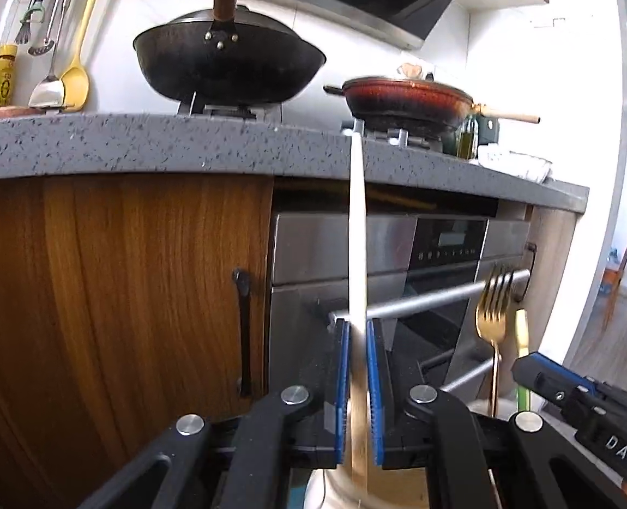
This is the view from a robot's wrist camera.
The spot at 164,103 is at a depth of 0.70 m.
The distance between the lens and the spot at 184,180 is 0.27 m.
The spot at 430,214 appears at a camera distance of 0.45 m.
